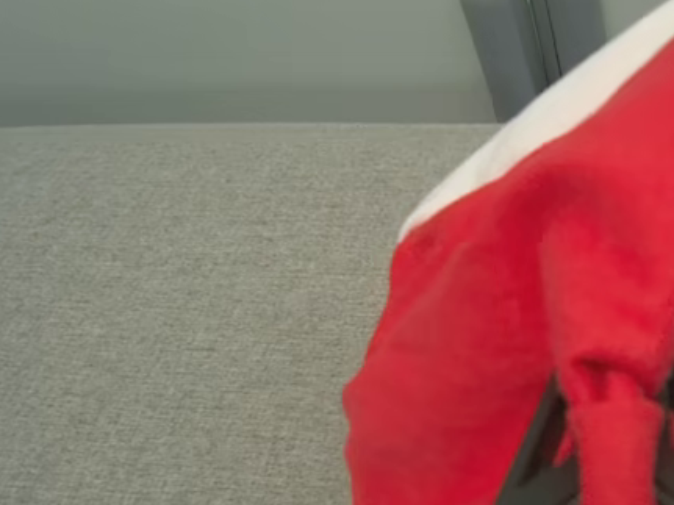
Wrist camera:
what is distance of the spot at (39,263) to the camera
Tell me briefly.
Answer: The spot at (39,263) has a depth from the camera of 34.1 cm.
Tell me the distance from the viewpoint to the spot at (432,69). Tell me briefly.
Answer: The distance from the camera to the spot at (432,69) is 63.1 cm.
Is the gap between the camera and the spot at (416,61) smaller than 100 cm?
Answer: Yep
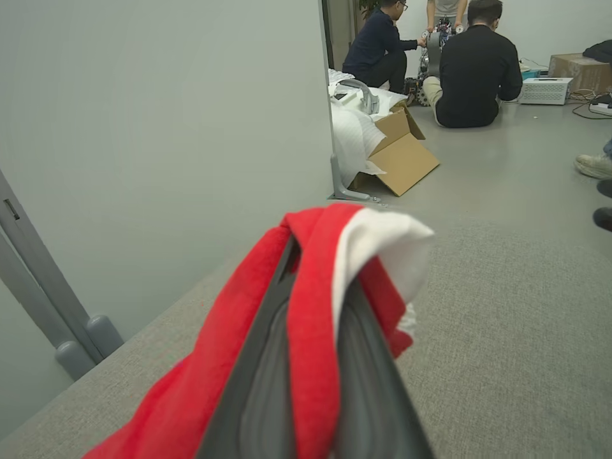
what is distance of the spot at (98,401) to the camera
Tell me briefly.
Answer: The spot at (98,401) has a depth from the camera of 26.9 cm.
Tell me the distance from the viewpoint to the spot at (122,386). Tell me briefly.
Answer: The distance from the camera to the spot at (122,386) is 28.5 cm.
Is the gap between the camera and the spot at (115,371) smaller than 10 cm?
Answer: Nope
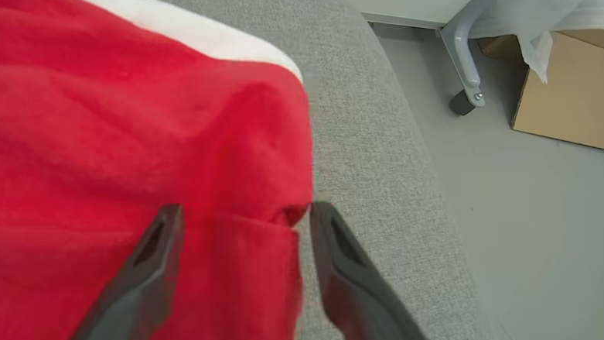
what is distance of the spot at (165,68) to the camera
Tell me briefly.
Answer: The spot at (165,68) has a depth from the camera of 17.3 cm.
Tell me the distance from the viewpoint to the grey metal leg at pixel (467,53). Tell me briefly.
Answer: The distance from the camera to the grey metal leg at pixel (467,53) is 82.3 cm.
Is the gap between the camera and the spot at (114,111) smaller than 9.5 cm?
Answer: Nope
